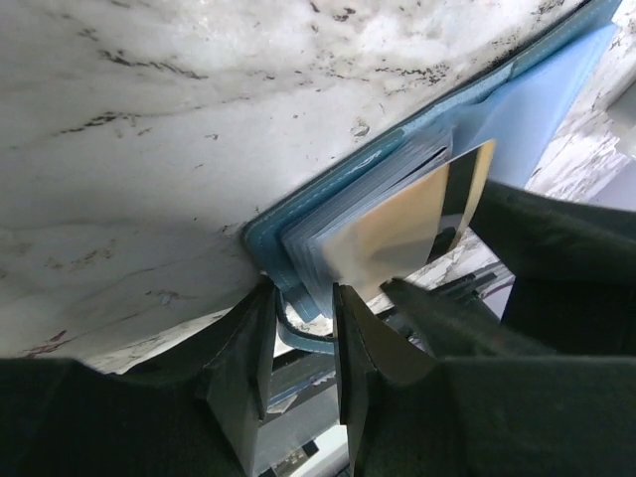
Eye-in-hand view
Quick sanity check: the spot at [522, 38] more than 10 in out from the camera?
No
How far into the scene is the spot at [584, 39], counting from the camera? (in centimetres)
It's 13.9 cm away.
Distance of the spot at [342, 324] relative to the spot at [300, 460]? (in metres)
About 0.798 m.
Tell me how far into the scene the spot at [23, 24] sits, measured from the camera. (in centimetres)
Depth: 4.9 cm.
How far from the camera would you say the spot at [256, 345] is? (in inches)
It's about 4.0 in away.
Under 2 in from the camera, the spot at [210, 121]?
No
